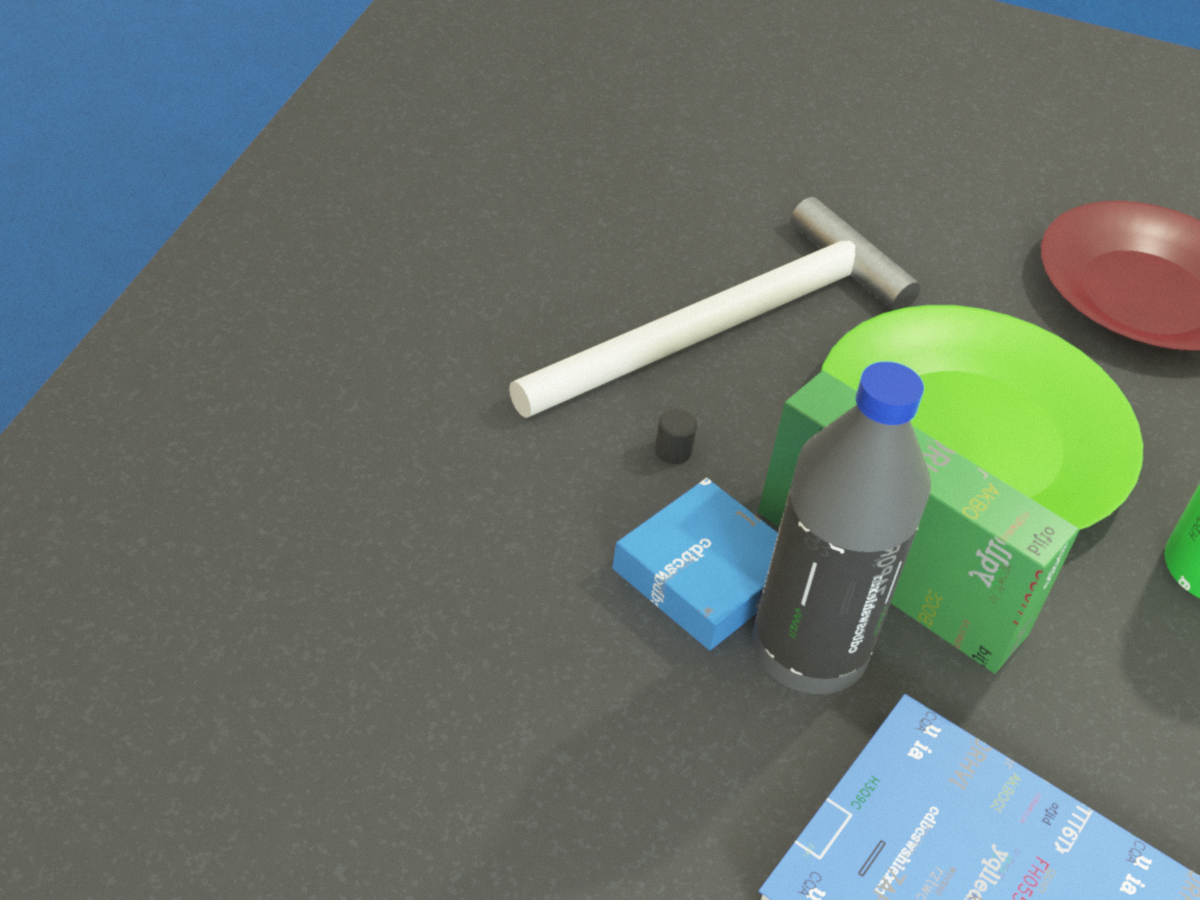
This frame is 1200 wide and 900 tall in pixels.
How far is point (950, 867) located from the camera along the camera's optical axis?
757mm

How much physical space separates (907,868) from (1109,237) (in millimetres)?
584

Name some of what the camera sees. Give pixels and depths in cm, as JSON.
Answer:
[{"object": "cylinder", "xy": [675, 436], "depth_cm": 94.2}, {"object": "box", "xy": [700, 562], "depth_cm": 87.5}]

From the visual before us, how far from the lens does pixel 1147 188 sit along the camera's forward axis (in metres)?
1.209

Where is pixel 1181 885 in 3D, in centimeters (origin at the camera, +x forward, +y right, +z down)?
(76.1, 29.0, 21.7)

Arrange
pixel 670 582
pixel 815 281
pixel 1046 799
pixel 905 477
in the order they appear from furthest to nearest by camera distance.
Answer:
1. pixel 815 281
2. pixel 670 582
3. pixel 1046 799
4. pixel 905 477

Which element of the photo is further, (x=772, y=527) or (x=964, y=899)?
(x=772, y=527)

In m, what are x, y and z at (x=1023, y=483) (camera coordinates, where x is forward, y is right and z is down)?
(0.970, 0.269, 0.021)

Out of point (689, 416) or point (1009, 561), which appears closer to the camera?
point (1009, 561)

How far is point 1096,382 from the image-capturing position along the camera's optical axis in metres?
1.017

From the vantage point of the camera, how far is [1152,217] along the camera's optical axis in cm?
115.3

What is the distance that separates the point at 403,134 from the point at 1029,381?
504 mm

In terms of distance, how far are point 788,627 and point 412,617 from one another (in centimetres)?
21.2

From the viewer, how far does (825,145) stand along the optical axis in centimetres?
121.2

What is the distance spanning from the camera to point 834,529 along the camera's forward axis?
75.4 cm

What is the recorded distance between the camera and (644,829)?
78.4cm

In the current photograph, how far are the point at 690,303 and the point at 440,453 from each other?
22.6cm

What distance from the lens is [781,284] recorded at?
1.054m
